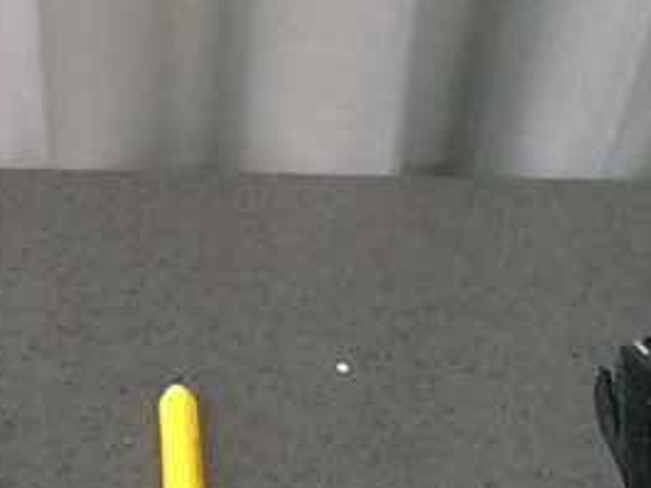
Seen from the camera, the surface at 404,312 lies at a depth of 54.1 centimeters.
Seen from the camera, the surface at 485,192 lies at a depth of 64.6 centimeters.
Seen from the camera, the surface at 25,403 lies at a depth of 45.6 centimeters.
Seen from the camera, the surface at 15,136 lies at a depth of 60.3 centimeters.
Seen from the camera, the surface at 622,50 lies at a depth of 61.5 centimeters.
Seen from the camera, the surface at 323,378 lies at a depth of 49.4 centimeters.
